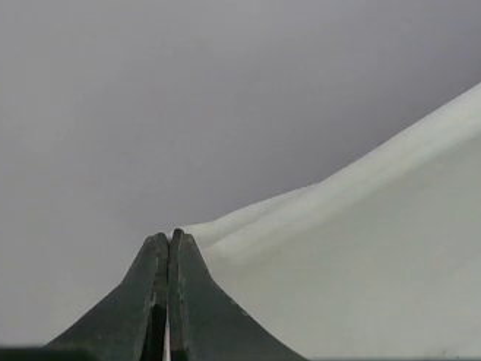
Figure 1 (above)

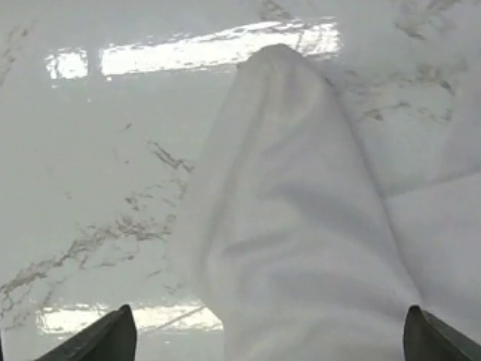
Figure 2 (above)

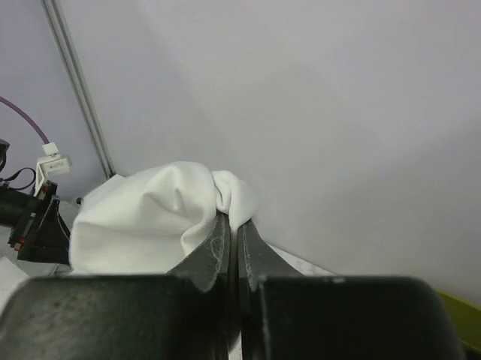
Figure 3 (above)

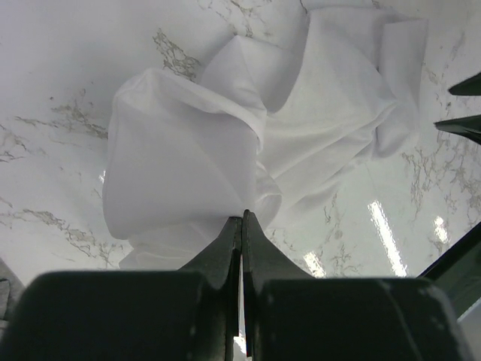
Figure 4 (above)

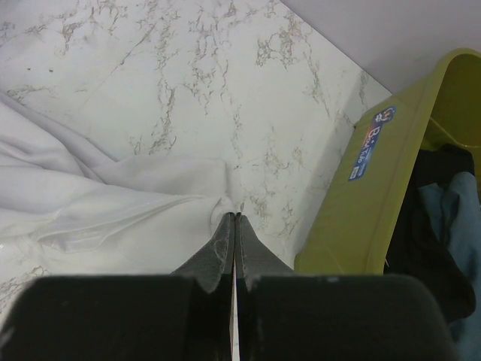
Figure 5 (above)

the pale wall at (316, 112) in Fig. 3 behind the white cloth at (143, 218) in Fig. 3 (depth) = 392 mm.
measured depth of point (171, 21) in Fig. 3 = 584 mm.
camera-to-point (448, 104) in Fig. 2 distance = 264 mm.
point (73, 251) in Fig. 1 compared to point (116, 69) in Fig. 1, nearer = Point (116, 69) in Fig. 1.
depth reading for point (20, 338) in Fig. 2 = 300 mm.
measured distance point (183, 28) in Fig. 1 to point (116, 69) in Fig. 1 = 49 mm.
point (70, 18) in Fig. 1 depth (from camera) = 314 mm.
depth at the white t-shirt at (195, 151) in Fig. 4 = 190 mm.
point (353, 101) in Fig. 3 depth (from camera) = 493 mm.
